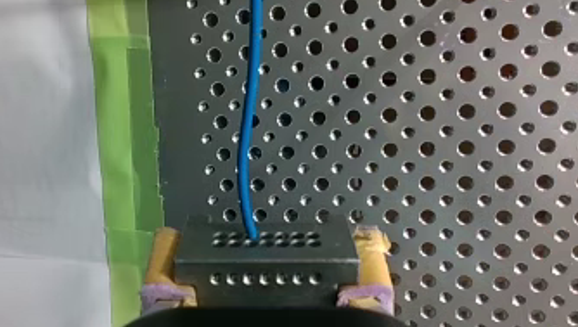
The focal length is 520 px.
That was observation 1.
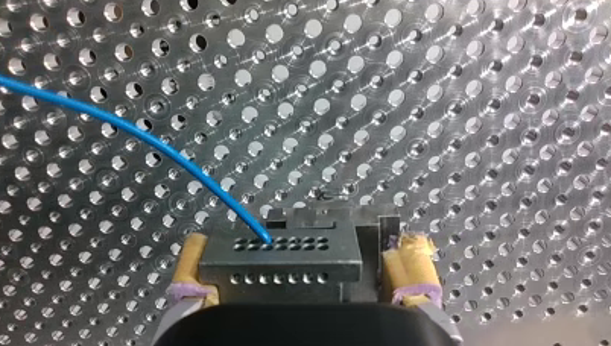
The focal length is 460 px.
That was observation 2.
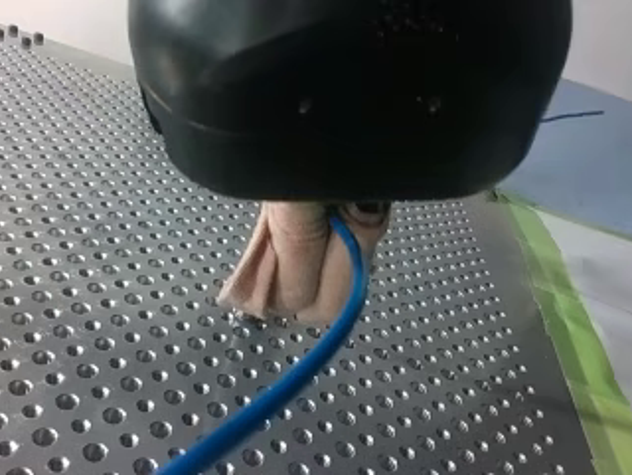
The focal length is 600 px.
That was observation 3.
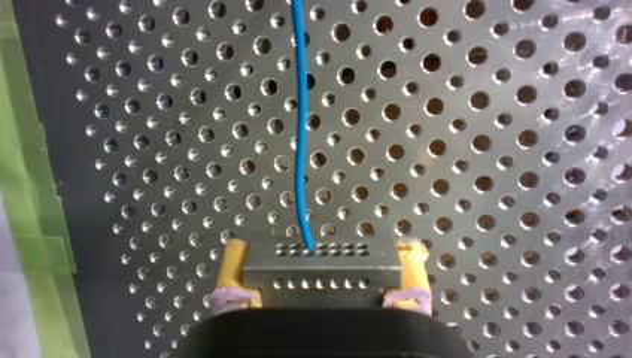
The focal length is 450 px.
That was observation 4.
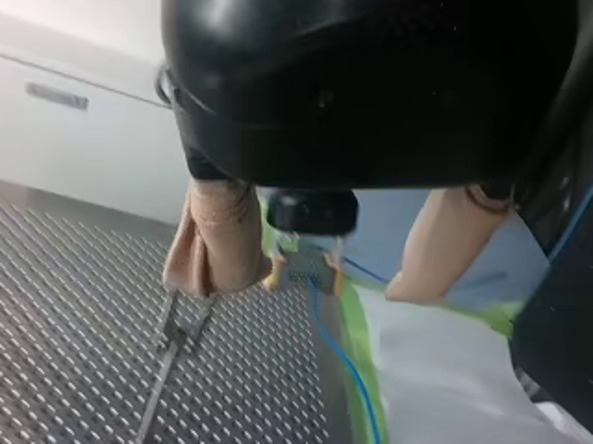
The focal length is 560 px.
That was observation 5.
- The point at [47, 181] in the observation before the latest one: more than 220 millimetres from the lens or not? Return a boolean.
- true
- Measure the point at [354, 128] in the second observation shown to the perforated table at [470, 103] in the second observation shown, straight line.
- The Euclidean distance from the point at [354, 128] in the second observation shown to the perforated table at [470, 103] in the second observation shown measures 62 millimetres.
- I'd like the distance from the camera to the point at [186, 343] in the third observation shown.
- The distance from the camera to the point at [186, 343] in the third observation shown is 296 millimetres.
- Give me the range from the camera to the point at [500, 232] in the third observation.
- Seen from the camera, the point at [500, 232] in the third observation lies at a depth of 571 millimetres.
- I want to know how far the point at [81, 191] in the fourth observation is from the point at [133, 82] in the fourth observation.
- Measured point to point, the point at [81, 191] in the fourth observation and the point at [133, 82] in the fourth observation are 78 millimetres apart.
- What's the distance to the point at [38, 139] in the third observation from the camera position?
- Measured from the camera, the point at [38, 139] in the third observation is 443 millimetres away.
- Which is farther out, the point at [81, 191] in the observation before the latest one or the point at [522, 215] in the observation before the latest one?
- In terms of distance to the camera, between the point at [81, 191] in the observation before the latest one and the point at [522, 215] in the observation before the latest one the larger belongs to the point at [81, 191] in the observation before the latest one.
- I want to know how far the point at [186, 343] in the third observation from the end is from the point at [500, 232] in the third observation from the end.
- The point at [186, 343] in the third observation from the end and the point at [500, 232] in the third observation from the end sit about 367 millimetres from each other.
